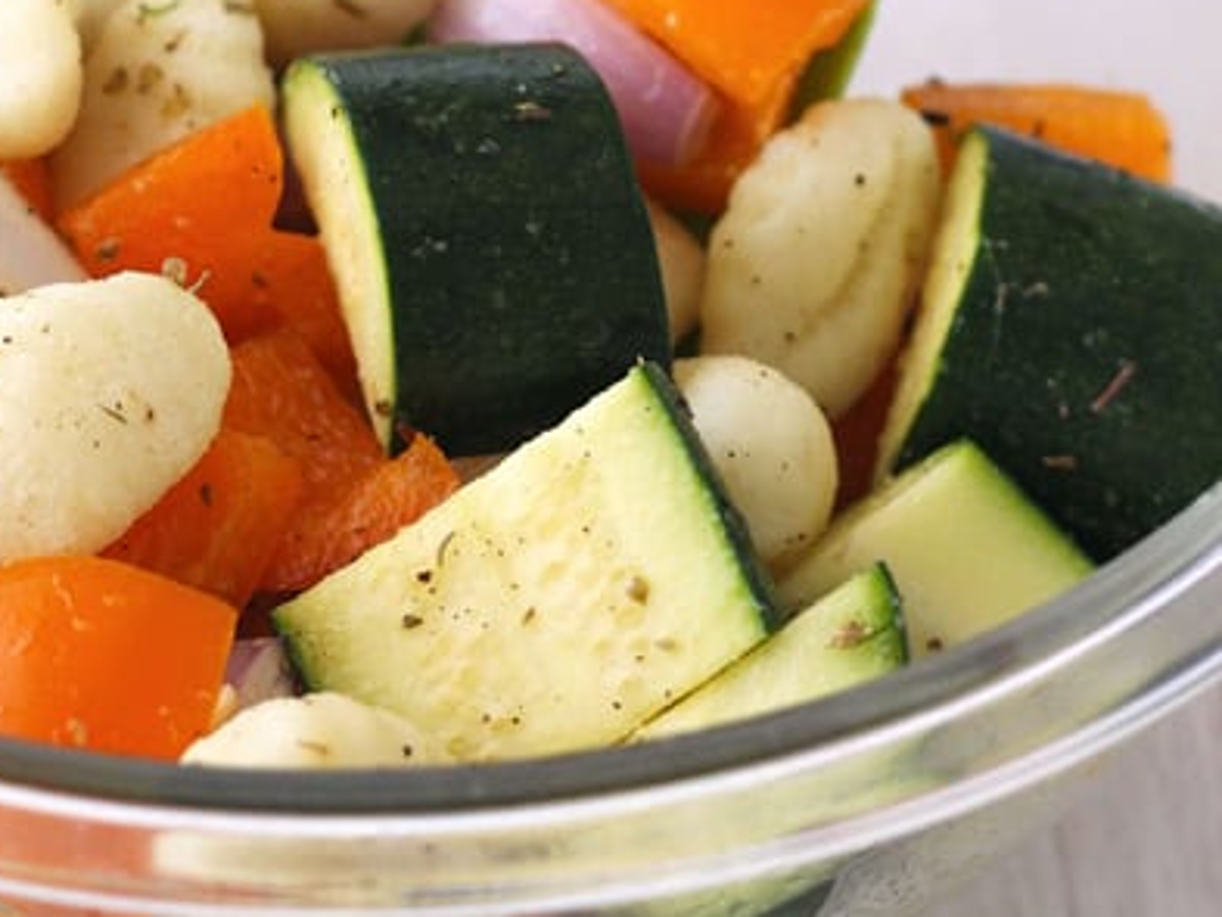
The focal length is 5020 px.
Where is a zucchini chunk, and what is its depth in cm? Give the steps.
Position in the image: (548, 589)
Edges: (312, 688), (735, 514)
Span in the image = √((735 - 312)² + (688 - 514)²) = 457 px
True span ≈ 3.5 cm
Depth = focal length · true span / span in the image = 5020 · 3.5 / 457 = 38.4 cm
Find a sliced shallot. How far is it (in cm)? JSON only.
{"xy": [579, 23], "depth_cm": 43.2}
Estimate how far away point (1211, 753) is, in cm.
45.1
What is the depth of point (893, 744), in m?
0.360
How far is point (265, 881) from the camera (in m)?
0.352
